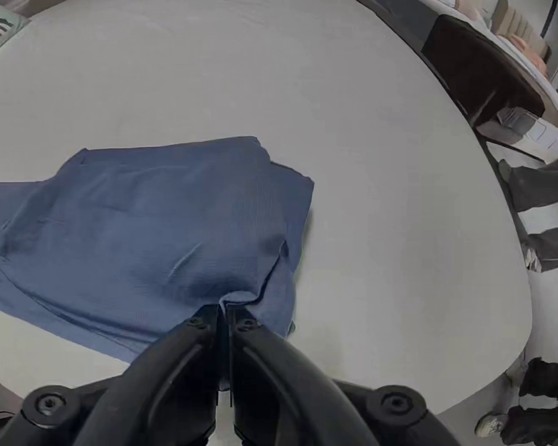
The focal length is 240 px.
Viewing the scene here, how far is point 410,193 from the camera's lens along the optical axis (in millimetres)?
207

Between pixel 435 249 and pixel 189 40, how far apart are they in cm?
40.1

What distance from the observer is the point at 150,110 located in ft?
0.662

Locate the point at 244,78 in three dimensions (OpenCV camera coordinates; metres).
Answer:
(-0.033, -0.161, 0.236)

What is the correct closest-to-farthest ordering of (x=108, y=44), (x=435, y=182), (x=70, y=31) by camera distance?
1. (x=435, y=182)
2. (x=108, y=44)
3. (x=70, y=31)

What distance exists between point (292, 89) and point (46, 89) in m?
0.367

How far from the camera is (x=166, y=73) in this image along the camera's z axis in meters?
0.229

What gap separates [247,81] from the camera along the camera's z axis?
0.236m

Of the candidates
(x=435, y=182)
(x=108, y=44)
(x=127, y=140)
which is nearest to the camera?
(x=127, y=140)

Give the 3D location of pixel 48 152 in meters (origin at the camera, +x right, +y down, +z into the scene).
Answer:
(-0.238, -0.072, 0.163)

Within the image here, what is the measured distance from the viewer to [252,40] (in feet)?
0.917

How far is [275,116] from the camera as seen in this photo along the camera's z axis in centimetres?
21.6

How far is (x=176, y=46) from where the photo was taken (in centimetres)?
25.8

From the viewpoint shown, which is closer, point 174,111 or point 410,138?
point 174,111

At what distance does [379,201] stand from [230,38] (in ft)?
0.991

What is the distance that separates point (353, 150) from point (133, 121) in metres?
0.216

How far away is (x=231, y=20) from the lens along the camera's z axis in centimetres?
30.9

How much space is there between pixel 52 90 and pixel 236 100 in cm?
28.7

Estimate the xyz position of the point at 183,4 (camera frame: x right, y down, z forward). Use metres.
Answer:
(-0.179, -0.471, 0.343)

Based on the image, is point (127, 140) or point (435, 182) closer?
point (127, 140)

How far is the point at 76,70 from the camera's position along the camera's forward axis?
222mm

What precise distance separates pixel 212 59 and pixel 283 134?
0.156 meters

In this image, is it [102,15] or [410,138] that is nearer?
[410,138]
